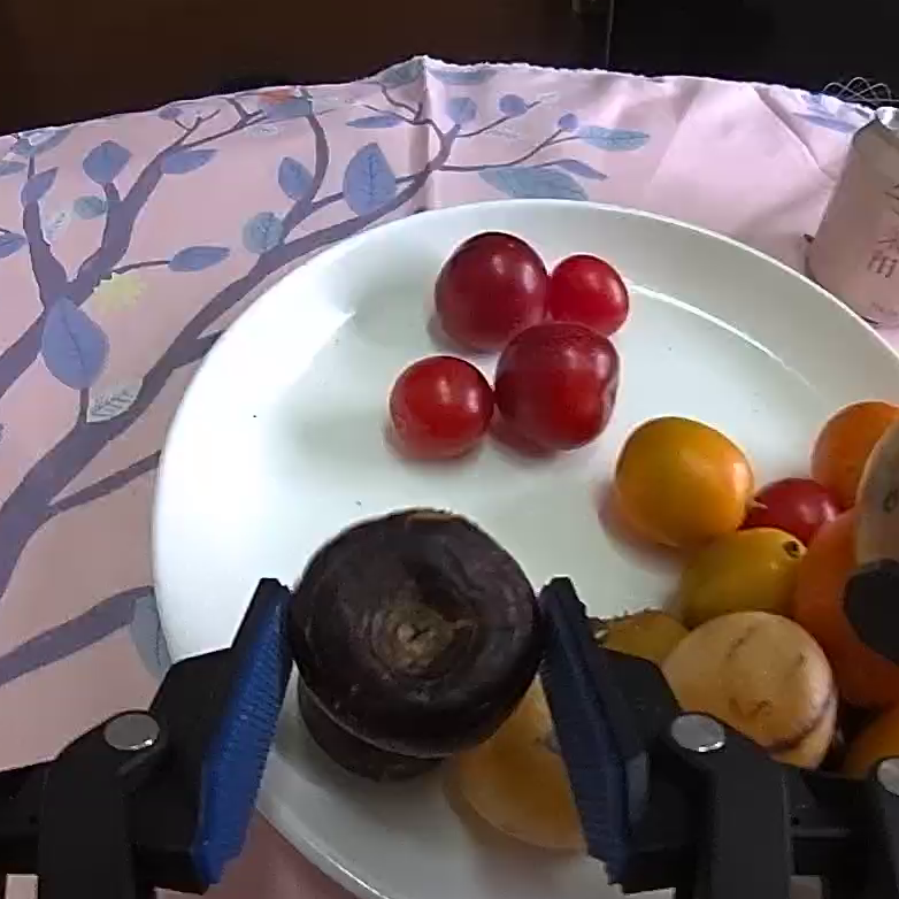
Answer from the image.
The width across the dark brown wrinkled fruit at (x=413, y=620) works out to 3.8 centimetres.
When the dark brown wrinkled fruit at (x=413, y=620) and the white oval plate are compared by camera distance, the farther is the white oval plate.
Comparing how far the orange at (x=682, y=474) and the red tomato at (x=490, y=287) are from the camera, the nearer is the orange.
